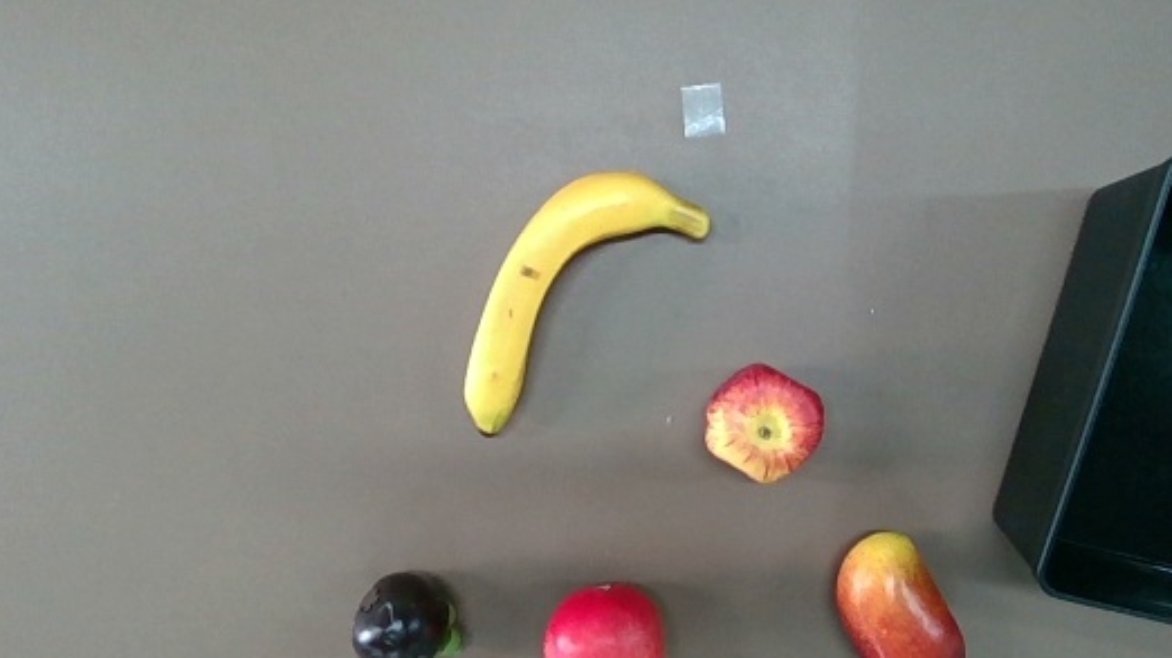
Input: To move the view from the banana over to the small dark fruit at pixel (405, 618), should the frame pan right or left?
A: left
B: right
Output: A: left
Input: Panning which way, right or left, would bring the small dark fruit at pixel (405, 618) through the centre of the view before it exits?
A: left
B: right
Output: A: left
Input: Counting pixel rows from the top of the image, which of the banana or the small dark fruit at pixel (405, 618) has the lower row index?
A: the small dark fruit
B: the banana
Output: B: the banana
